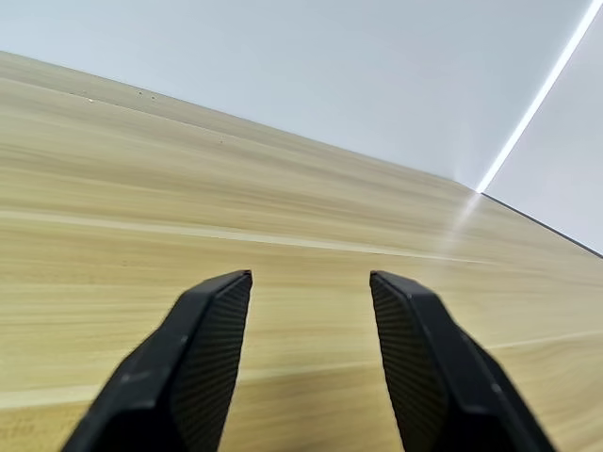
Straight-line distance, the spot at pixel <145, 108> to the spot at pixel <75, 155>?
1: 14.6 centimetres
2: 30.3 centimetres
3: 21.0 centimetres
3

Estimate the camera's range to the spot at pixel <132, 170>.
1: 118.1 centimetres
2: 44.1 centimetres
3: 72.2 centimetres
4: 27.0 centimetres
4

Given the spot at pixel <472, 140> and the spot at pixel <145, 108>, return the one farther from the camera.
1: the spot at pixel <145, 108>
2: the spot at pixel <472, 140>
2

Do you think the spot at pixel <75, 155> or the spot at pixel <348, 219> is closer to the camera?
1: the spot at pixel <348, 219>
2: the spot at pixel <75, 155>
2

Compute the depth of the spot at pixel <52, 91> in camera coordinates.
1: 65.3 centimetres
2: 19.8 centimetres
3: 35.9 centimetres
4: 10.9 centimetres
3

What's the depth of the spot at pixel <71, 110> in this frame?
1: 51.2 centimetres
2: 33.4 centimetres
2

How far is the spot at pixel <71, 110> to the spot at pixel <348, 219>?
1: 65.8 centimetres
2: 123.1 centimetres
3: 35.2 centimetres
3

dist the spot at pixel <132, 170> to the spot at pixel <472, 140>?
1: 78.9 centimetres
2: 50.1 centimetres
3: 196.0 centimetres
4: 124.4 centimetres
1

